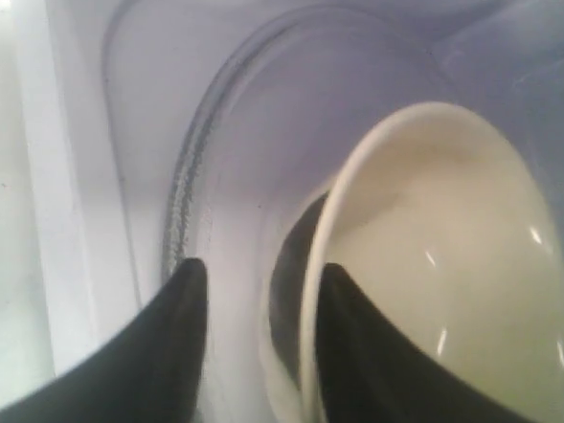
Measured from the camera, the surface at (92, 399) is 6.6 cm away.
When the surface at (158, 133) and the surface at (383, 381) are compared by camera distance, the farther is the surface at (158, 133).
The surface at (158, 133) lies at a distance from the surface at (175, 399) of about 10.2 cm.
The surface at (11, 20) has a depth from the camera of 18.2 cm.
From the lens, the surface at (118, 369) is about 7.5 cm away.
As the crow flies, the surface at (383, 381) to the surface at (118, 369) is 4.2 cm.
